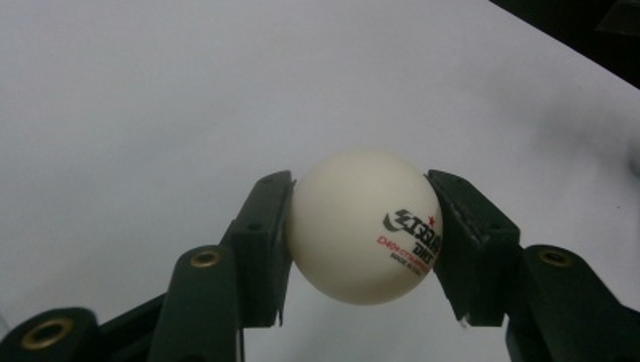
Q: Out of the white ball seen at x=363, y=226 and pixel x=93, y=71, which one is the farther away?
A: Pixel x=93, y=71
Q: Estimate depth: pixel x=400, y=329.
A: About 182 mm
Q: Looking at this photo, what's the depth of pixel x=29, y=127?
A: About 199 mm
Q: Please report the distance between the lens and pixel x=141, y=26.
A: About 269 mm
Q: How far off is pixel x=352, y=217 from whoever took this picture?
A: About 68 mm
